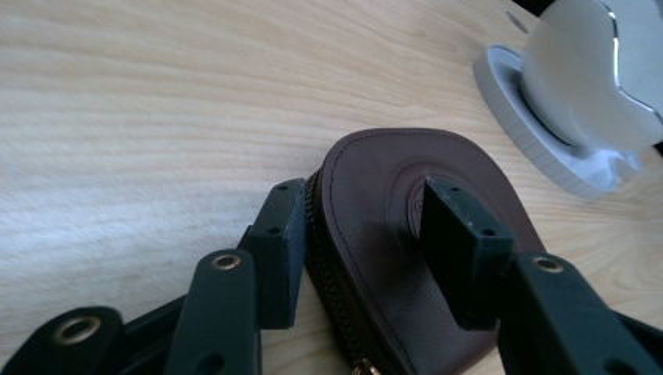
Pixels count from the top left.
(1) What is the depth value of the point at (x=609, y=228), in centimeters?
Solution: 27.7 cm from the camera.
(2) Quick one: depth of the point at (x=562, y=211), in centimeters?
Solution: I'd say 24.6 cm.
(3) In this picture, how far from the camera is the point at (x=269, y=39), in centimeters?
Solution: The depth is 16.8 cm.
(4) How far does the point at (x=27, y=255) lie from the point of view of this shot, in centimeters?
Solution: Approximately 7.9 cm.
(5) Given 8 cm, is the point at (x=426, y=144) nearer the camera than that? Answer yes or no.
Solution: No
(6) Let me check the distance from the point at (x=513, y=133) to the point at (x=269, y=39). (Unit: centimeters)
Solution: My estimate is 19.8 cm.
